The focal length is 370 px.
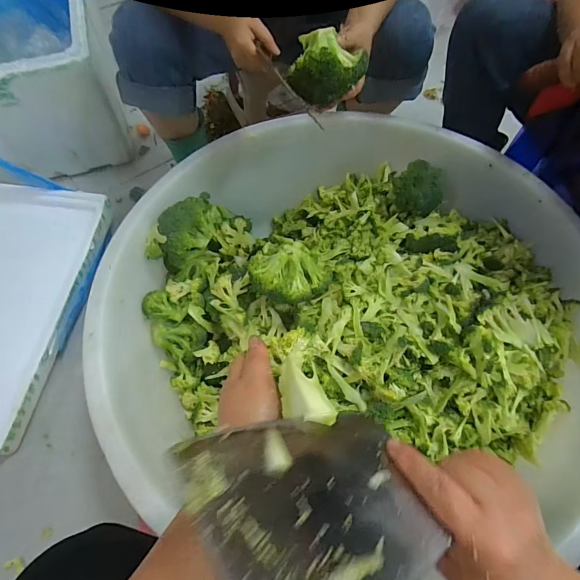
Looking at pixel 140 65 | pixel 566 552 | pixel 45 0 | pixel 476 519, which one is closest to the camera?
pixel 476 519

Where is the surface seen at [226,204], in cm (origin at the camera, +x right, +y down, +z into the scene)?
(-14.0, -18.9, 81.3)

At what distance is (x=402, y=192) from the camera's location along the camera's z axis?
0.72 m

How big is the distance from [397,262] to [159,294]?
0.42 meters

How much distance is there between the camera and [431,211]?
2.553 feet

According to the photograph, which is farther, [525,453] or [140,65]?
[140,65]

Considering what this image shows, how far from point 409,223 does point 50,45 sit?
901 millimetres

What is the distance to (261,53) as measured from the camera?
0.57 meters

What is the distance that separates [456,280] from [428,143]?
32.1cm

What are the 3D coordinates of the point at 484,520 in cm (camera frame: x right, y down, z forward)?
(11.6, 13.8, 22.0)

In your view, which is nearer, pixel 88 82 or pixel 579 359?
pixel 579 359

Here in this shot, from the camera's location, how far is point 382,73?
2.396 ft

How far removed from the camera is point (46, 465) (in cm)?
70.4

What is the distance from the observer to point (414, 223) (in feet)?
2.41

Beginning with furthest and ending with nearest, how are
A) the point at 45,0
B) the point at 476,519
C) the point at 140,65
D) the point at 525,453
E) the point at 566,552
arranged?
the point at 45,0 > the point at 140,65 > the point at 525,453 > the point at 566,552 > the point at 476,519

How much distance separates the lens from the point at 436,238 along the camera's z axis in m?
0.65

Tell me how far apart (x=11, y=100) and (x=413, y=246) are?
935mm

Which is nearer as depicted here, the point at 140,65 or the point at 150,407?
the point at 150,407

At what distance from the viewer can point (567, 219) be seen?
0.61 meters

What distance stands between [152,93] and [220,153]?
0.527 ft

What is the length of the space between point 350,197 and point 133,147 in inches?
25.13

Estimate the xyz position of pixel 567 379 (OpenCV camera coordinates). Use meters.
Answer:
(0.452, 0.145, 0.599)

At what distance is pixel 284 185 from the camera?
0.85 meters
